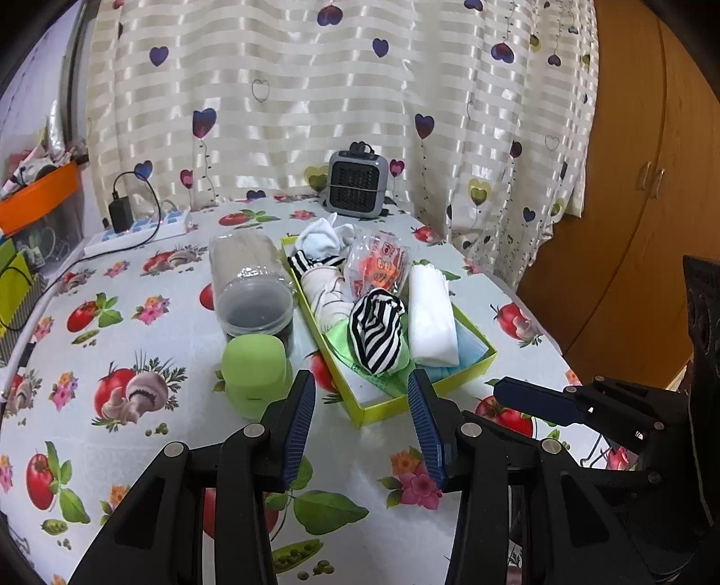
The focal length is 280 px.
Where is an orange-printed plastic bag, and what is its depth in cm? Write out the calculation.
Position in the image: (378, 266)
Opposite edges: (343, 269), (409, 258)
Apparent size = sqrt((409 - 343)^2 + (269 - 258)^2) = 67 px
True size ≈ 7.1 cm
Distance = focal length * true size / apparent size = 280 * 7.1 / 67 = 29.7 cm
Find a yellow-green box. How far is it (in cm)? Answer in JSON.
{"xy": [383, 412], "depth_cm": 20.8}
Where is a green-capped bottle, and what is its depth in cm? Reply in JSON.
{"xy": [254, 365], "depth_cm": 17.9}
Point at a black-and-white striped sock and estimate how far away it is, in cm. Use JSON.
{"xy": [376, 335], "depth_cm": 22.5}
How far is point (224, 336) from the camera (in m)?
0.27
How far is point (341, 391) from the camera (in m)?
0.23
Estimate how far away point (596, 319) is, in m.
0.69
